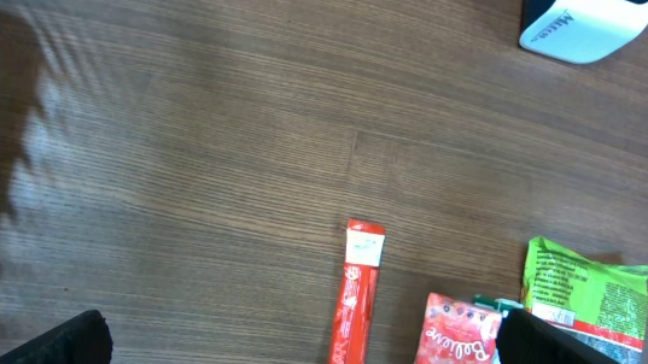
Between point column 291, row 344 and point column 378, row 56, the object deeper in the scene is point column 378, row 56.
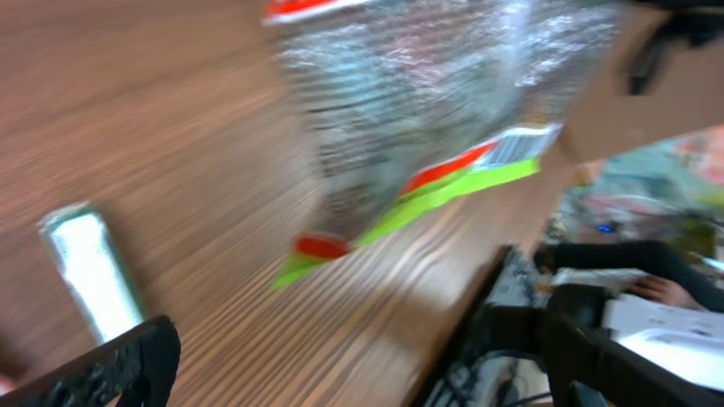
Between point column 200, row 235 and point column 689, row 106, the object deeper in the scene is point column 689, row 106.
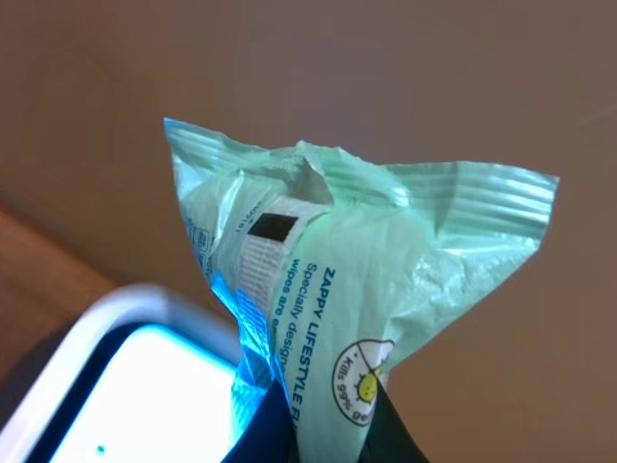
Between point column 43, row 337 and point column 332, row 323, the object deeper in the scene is point column 43, row 337.
